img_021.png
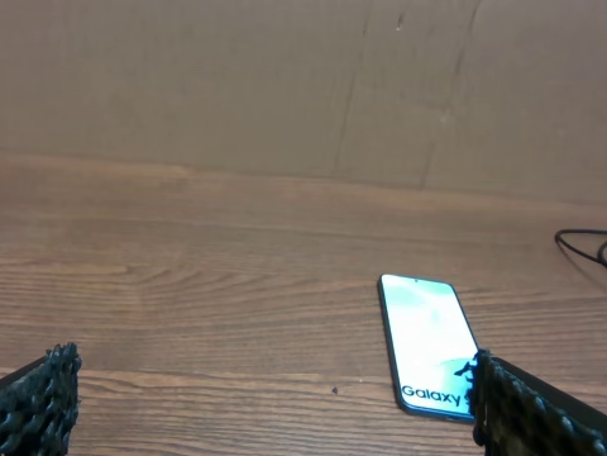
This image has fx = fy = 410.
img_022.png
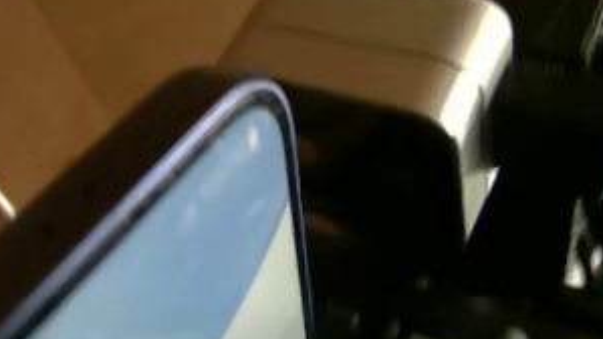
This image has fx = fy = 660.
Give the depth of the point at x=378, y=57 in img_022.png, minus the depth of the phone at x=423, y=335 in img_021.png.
-0.254m
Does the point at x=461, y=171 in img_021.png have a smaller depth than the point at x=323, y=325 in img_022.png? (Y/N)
N
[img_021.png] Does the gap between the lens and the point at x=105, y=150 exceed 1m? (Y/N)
N
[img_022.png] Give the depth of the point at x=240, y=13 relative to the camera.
0.875m
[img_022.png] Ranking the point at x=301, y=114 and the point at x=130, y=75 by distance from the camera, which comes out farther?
the point at x=130, y=75
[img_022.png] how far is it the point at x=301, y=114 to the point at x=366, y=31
0.016m
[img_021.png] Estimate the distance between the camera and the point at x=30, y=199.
0.454m
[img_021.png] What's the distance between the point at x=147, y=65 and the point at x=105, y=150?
0.137m
